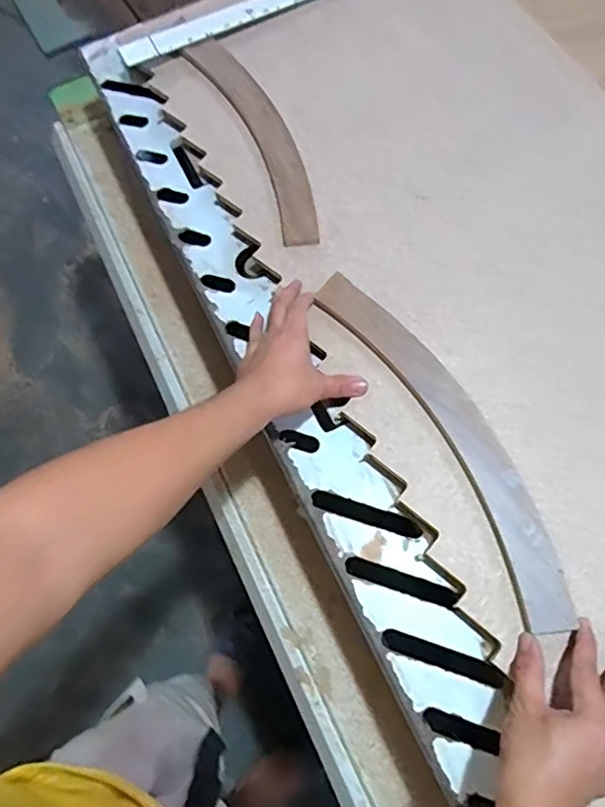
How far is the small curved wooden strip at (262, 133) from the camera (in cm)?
76.2
